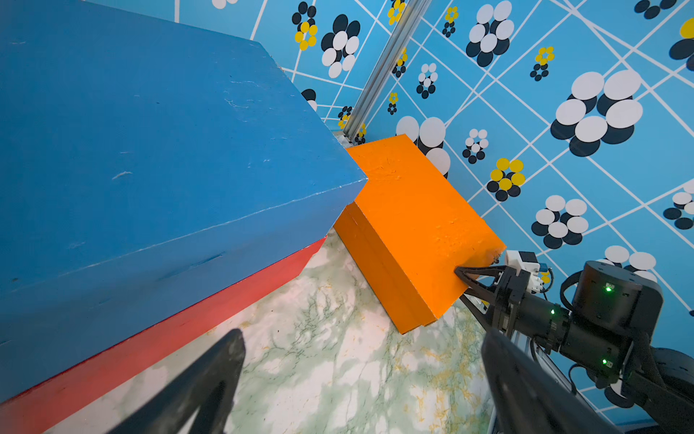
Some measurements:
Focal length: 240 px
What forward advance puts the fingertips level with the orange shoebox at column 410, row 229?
0.32 meters.
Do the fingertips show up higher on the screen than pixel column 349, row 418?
Yes.
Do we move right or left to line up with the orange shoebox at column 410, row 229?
Right.
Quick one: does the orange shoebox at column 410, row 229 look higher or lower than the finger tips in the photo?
Higher.
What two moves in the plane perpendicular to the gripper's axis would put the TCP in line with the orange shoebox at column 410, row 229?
Right: 0.10 meters, then down: 0.15 meters.
